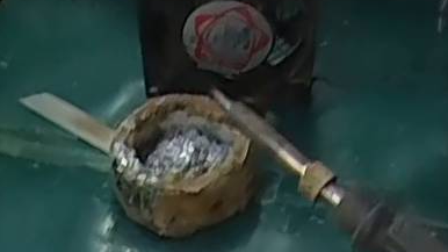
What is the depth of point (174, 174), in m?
0.412
